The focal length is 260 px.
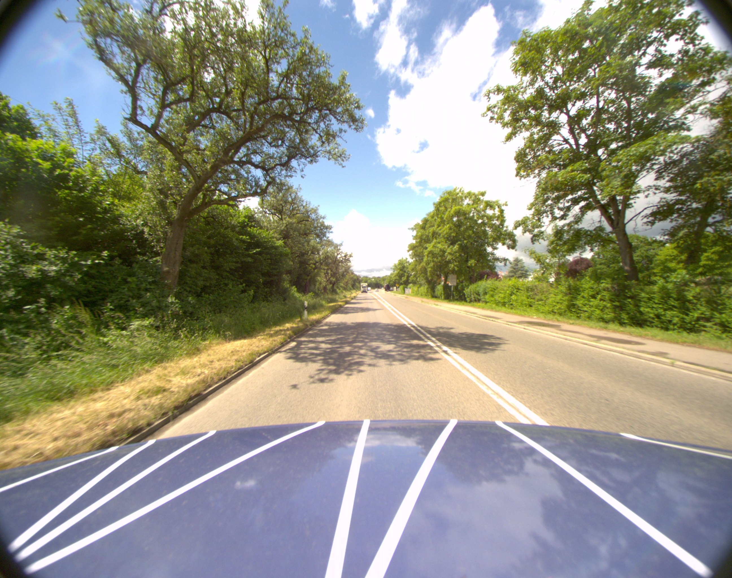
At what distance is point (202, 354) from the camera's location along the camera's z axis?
23.0ft

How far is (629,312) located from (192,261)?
1729cm

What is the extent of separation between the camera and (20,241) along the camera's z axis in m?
6.17

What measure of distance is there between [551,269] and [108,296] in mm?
19509

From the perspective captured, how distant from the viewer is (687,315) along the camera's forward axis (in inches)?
317

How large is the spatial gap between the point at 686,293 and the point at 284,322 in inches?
613

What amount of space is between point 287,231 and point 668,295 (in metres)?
18.7

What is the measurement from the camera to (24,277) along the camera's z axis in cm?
555

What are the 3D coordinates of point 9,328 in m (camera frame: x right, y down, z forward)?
(-7.09, 0.73, 5.09)

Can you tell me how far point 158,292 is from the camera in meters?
8.11

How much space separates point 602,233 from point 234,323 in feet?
54.0

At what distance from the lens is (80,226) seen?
7.15 metres

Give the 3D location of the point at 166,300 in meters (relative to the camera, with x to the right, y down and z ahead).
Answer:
(-6.51, 0.27, 8.33)

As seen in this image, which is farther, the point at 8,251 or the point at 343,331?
the point at 343,331

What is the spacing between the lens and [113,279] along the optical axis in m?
7.26

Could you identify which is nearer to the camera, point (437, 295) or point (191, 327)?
point (191, 327)

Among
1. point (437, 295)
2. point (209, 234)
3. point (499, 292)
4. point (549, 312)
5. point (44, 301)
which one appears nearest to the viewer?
point (44, 301)

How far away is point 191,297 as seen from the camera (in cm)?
936

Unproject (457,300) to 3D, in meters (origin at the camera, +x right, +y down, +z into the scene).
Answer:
(9.27, 0.94, 26.31)

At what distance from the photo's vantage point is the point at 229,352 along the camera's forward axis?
684cm

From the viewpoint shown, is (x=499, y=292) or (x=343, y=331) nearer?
(x=343, y=331)

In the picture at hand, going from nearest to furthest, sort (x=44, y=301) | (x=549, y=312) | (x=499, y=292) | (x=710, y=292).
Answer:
(x=44, y=301)
(x=710, y=292)
(x=549, y=312)
(x=499, y=292)

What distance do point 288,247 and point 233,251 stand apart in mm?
6535
